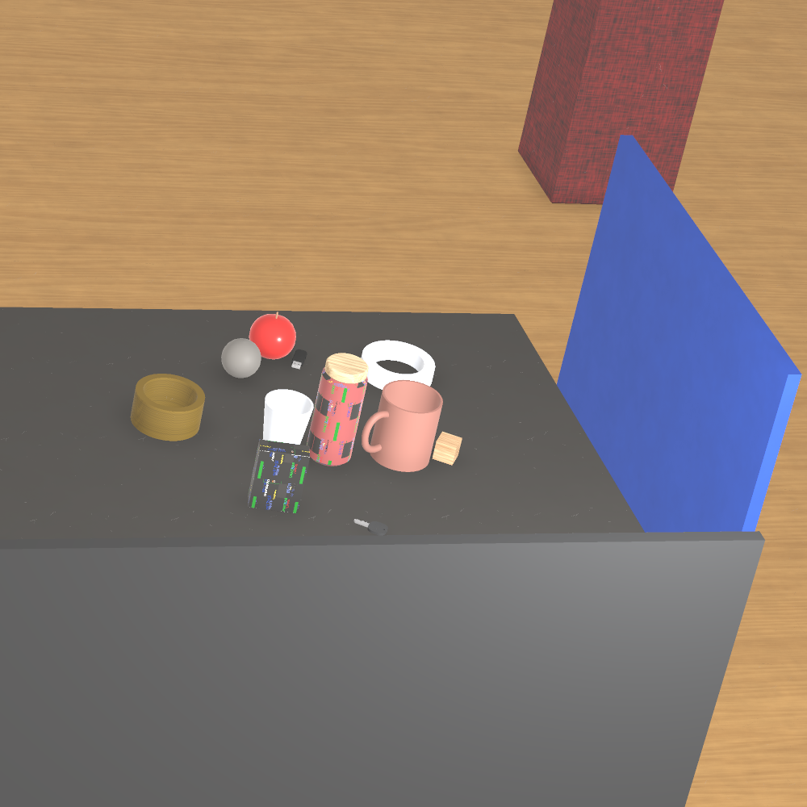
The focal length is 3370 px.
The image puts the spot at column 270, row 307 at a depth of six hundred seventy-four centimetres.
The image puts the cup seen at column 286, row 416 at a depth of four hundred sixty centimetres.
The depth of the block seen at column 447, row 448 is four hundred seventy-one centimetres.
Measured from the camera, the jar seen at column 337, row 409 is four hundred sixty centimetres away.
